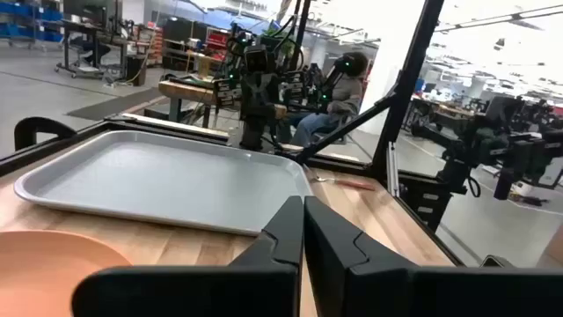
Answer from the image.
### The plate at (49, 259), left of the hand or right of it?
Left, no doubt.

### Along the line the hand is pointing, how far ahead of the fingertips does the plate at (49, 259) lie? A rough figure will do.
Estimated 14 centimeters.

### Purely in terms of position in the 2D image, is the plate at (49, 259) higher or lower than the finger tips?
The plate at (49, 259) is lower in the 2D image.

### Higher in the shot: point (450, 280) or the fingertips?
In the shot, the fingertips appear higher than point (450, 280).

